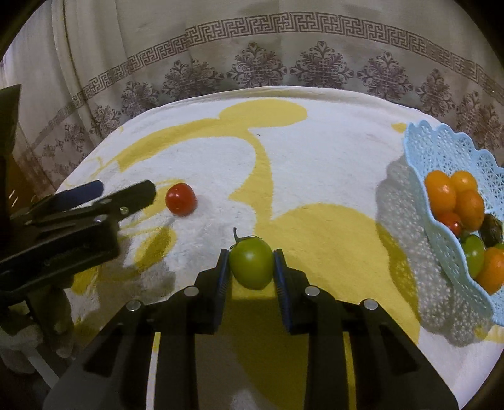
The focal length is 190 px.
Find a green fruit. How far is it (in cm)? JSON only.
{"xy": [251, 258], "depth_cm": 10.4}
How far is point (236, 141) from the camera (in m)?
0.23
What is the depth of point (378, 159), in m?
0.17
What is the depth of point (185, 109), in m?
0.35
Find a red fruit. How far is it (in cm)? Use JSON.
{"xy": [181, 201], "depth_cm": 15.9}
